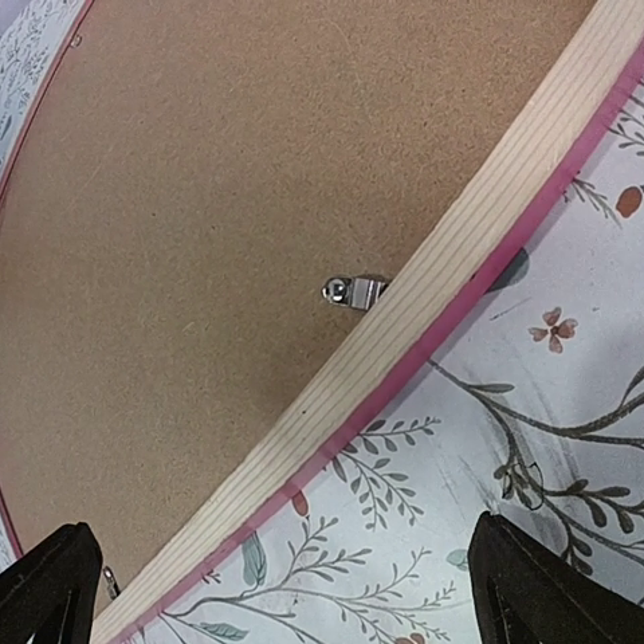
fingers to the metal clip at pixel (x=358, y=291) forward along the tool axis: 46 mm
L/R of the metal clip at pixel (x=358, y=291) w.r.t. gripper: Right
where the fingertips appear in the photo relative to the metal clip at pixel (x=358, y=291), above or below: Below
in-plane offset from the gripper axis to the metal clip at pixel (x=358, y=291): Right 20 mm, up 44 mm
